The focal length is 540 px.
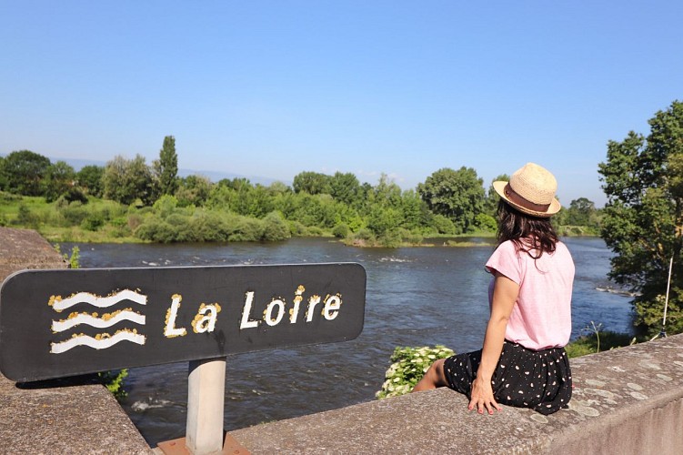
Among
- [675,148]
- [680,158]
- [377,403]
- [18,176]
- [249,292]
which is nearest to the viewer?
[249,292]

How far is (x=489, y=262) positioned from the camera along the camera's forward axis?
88.0 inches

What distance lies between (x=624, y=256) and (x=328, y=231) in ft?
119

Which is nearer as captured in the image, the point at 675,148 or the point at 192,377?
the point at 192,377

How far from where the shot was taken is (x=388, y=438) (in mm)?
1781

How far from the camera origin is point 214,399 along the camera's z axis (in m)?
1.67

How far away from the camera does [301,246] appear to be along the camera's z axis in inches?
1727

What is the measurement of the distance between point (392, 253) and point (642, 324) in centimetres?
2387

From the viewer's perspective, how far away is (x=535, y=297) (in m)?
2.21

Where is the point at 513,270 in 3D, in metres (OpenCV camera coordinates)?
(0.70, 0.18, 2.18)

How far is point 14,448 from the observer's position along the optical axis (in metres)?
1.39

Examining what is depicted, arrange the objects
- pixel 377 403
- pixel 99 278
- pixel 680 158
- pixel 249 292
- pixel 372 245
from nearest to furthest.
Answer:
pixel 99 278 → pixel 249 292 → pixel 377 403 → pixel 680 158 → pixel 372 245

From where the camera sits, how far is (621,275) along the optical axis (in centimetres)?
2334

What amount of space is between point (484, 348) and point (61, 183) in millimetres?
63162

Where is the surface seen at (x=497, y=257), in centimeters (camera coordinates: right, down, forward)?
(65, 12, 222)

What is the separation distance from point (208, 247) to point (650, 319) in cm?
2983

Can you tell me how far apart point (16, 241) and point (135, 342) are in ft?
15.0

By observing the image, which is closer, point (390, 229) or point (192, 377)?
point (192, 377)

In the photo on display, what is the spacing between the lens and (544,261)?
87.7 inches

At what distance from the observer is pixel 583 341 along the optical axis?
16.1 m

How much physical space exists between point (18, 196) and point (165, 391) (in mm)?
53122

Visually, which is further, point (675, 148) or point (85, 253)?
point (85, 253)

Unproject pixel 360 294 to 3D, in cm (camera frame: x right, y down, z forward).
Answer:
(7, 23, 187)
